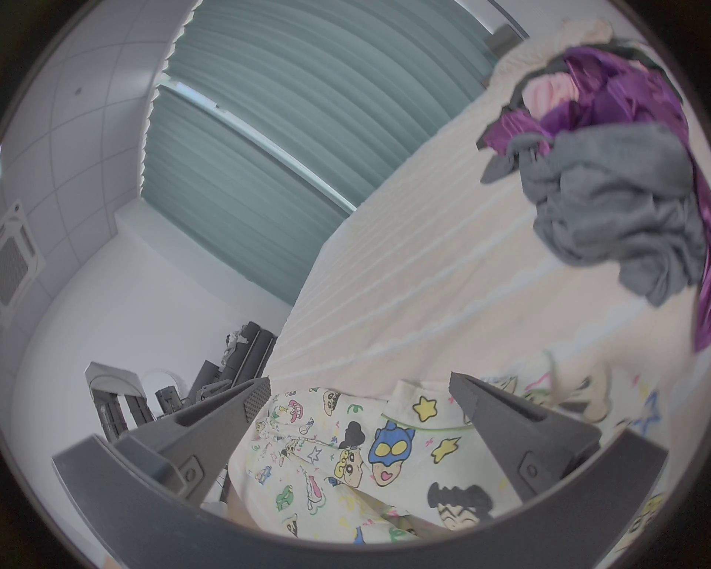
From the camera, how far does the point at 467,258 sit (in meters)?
0.224

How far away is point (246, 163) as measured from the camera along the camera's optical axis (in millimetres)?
1344

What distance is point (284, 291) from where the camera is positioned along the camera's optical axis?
2.406 meters

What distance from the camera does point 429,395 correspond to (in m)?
0.156

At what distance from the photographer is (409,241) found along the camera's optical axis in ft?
1.236

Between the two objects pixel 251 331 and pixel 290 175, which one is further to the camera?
pixel 251 331

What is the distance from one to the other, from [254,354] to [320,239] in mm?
1419

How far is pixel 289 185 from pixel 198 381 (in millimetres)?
2012

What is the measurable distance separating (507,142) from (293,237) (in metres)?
1.874

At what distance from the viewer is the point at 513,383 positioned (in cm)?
10.7

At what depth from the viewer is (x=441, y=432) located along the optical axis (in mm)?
121

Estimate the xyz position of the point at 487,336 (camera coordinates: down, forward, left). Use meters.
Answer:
(0.046, 0.148, -0.119)

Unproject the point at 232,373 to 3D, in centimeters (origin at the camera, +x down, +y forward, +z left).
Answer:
(88.3, 161.7, 123.4)

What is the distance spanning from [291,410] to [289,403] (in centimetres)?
2.3

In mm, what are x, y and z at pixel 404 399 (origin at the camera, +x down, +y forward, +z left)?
(108, 162, -47)

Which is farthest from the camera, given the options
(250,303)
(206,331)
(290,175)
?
(250,303)

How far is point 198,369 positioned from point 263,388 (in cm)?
237.5

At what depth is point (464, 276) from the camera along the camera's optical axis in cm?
21.2

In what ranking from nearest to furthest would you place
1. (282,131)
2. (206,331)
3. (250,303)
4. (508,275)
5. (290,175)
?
1. (508,275)
2. (282,131)
3. (290,175)
4. (206,331)
5. (250,303)

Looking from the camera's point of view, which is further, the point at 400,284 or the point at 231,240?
the point at 231,240

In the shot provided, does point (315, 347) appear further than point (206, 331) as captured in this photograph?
No

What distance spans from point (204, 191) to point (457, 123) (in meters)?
2.204

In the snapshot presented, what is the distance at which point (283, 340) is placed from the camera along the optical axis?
2.445 feet
